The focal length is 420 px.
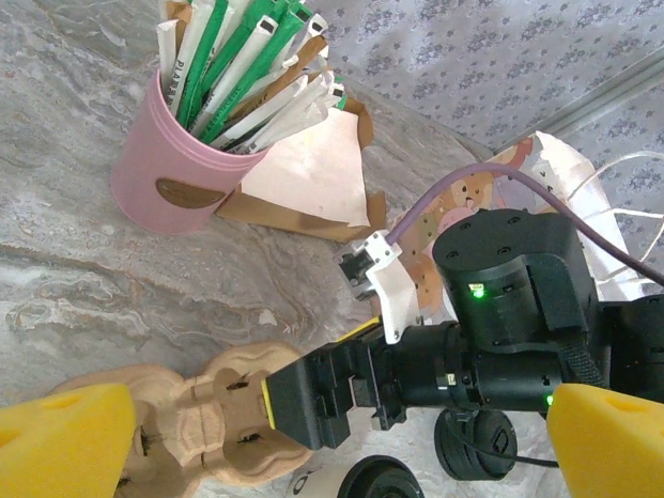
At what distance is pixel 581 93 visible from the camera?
833mm

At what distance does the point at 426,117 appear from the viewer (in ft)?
2.807

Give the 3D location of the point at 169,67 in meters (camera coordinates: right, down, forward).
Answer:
(-0.116, -0.129, 0.297)

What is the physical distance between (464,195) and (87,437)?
42.0 centimetres

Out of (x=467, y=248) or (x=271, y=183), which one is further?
(x=271, y=183)

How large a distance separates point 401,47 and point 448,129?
24.0 centimetres

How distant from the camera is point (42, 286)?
344 mm

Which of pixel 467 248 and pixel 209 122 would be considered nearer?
pixel 467 248

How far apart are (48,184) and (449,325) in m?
0.364

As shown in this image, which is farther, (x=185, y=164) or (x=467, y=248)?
(x=185, y=164)

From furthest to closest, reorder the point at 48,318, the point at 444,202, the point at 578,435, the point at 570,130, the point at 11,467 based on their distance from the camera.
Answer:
the point at 570,130, the point at 444,202, the point at 48,318, the point at 578,435, the point at 11,467

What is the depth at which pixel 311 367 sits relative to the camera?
26.5cm

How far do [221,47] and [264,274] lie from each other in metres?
0.249

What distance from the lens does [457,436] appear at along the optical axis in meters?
0.504

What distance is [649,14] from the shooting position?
67.1 centimetres

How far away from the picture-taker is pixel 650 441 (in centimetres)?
6.4

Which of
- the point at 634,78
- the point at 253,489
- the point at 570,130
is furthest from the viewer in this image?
the point at 570,130

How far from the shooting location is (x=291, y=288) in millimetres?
489

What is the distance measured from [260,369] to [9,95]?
0.340 metres

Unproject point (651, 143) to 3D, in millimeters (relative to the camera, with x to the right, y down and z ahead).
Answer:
(588, -194, 760)

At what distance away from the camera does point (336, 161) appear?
0.569 meters

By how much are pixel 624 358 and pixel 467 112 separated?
74.0cm

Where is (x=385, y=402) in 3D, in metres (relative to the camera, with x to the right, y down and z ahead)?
(0.035, 0.100, 0.271)
